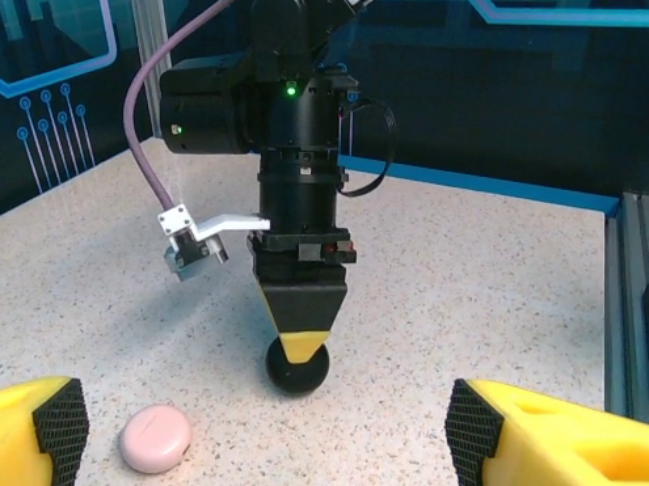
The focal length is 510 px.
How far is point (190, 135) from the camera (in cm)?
37.0
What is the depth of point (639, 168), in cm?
62.0
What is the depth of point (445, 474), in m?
0.33
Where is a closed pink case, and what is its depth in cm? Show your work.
Location: (155, 439)
Edges: (133, 416), (178, 462)
Size in the image = sqrt((178 - 133)^2 + (462 - 416)^2) = 64 px
True size: about 4.6 cm
Depth = focal length * true size / size in the image = 510 * 4.6 / 64 = 36.7 cm
